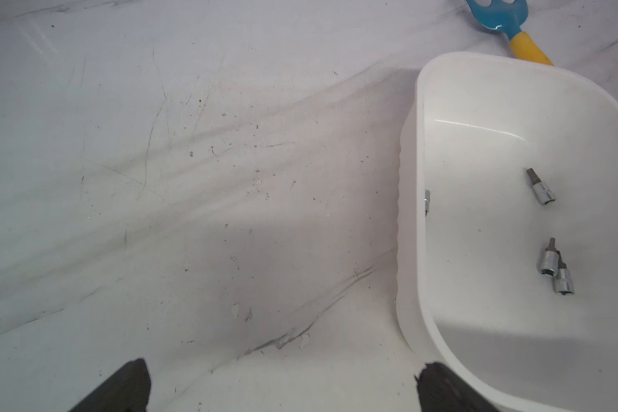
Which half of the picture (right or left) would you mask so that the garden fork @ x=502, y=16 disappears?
right
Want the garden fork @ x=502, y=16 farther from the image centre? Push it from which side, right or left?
left
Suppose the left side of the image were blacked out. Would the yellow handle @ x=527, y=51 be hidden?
no
